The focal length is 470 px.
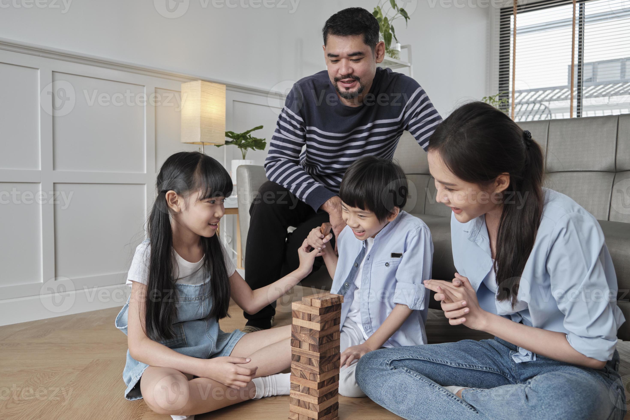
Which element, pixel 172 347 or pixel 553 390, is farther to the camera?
pixel 172 347

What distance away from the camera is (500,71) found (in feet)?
16.5

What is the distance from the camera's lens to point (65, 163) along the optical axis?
6.82ft

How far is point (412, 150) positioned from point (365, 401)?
131cm

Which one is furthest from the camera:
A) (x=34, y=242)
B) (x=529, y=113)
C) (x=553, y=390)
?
(x=529, y=113)

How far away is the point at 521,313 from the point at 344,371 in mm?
436

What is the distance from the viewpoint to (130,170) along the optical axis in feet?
7.60

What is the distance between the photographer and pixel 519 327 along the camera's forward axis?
35.4 inches

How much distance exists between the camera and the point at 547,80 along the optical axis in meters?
4.72

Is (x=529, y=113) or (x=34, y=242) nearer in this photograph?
(x=34, y=242)

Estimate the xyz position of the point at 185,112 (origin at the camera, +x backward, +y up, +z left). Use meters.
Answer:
(-2.35, 0.49, 0.65)

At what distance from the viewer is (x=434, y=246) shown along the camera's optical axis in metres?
1.60

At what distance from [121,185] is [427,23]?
3.19m

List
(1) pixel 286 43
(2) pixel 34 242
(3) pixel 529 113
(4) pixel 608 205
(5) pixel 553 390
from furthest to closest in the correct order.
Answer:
(3) pixel 529 113 > (1) pixel 286 43 > (2) pixel 34 242 > (4) pixel 608 205 > (5) pixel 553 390

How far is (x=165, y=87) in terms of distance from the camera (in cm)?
241

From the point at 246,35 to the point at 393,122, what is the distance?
1568 mm

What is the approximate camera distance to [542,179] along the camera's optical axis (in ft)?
3.10

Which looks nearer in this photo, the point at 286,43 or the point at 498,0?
the point at 286,43

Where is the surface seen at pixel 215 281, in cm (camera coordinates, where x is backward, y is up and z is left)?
(-123, -19, 26)

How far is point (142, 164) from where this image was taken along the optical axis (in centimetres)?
236

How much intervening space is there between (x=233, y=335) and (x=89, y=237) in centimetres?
125

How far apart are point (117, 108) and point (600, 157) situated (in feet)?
6.74

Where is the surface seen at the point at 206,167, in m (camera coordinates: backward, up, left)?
(-1.16, 0.10, 0.27)
